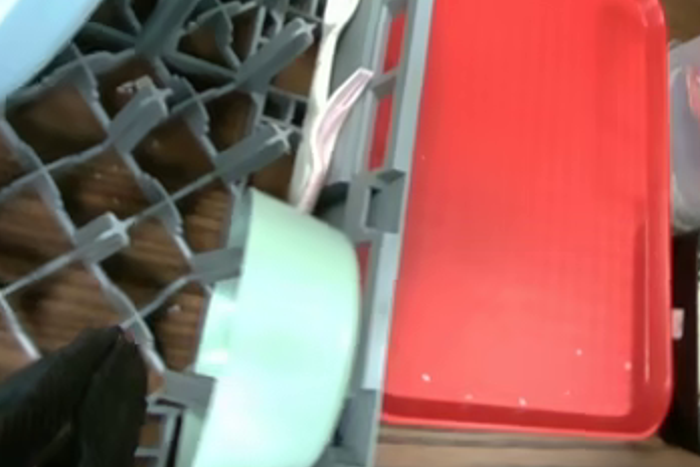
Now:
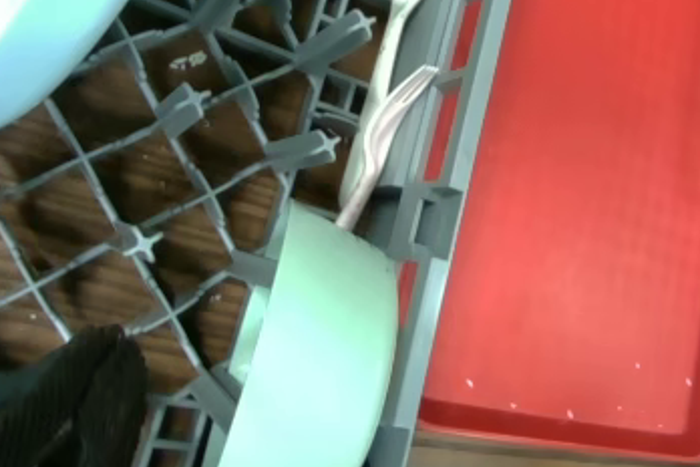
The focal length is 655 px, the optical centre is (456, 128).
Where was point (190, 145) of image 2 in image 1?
[141, 162]
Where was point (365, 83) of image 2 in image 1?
[304, 98]
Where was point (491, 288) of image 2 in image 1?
[437, 286]
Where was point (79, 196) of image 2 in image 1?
[34, 215]
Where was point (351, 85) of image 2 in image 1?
[290, 101]
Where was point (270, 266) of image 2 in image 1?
[235, 256]
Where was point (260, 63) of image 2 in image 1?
[204, 83]
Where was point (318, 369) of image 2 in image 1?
[293, 326]
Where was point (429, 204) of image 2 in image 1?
[376, 191]
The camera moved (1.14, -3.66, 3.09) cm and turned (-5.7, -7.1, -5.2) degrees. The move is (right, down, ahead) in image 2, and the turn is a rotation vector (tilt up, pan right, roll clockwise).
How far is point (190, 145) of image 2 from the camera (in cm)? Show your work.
In image 1: (141, 162)
Lens distortion: small
With the camera's turn undone = (141, 162) rotated by (5.7, 7.1, 5.2) degrees = (236, 73)
Disparity in y = 73 - 145 = -72 px
Pixels from centre = 73 - 128 = -55 px
Depth = (focal length * move down - pixels from centre * move ahead) / disparity = (655 * (-3.66) - (-55) * 3.09) / (-72) = (-2397.3 - (-169.95)) / (-72) = -2227.35 / (-72) = 30.9 cm
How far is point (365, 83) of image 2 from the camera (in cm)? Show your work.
In image 1: (304, 98)
Lens distortion: small
With the camera's turn undone = (304, 98) rotated by (5.7, 7.1, 5.2) degrees = (393, 24)
Disparity in y = 24 - 83 = -59 px
Pixels from centre = 24 - 128 = -104 px
Depth = (focal length * move down - pixels from centre * move ahead) / disparity = (655 * (-3.66) - (-104) * 3.09) / (-59) = (-2397.3 - (-321.36)) / (-59) = -2075.94 / (-59) = 35.2 cm
